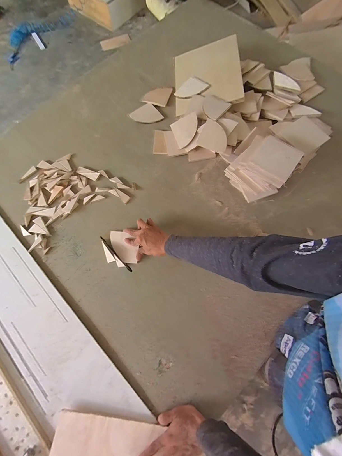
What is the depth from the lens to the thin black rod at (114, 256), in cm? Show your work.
Edge pixels: (100, 237), (131, 272)
Actual size across the view ≈ 15.1 cm
Apparent size = √((131 − 100)² + (272 − 237)²) = 47 px
Focal length ≈ 200 px
Distance from the camera = focal length × actual size / apparent size = 200 × 15.1 / 47 = 64.3 cm
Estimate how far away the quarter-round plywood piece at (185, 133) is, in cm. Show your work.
Edge pixels: (179, 118), (189, 143)
Actual size across the view ≈ 9.5 cm
Apparent size = √((189 − 179)² + (143 − 118)²) = 27 px
Distance from the camera = focal length × actual size / apparent size = 200 × 9.5 / 27 = 70.4 cm
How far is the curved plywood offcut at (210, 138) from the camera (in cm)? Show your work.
Edge pixels: (199, 134), (226, 145)
Actual size across the view ≈ 10.2 cm
Apparent size = √((226 − 199)² + (145 − 134)²) = 29 px
Distance from the camera = focal length × actual size / apparent size = 200 × 10.2 / 29 = 70.3 cm
